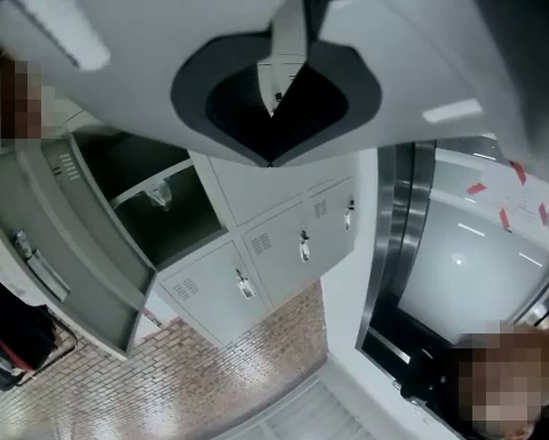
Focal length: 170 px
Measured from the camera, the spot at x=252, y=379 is 1.5 metres away.
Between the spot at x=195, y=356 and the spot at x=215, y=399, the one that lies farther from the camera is the spot at x=215, y=399.
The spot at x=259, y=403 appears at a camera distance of 1.9 metres.
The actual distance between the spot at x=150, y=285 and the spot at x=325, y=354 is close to 3.5 metres.
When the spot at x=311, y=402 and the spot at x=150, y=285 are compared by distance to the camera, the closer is the spot at x=150, y=285.
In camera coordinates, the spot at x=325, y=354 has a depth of 2.6 metres.
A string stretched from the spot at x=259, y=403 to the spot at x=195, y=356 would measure 2.2 metres.
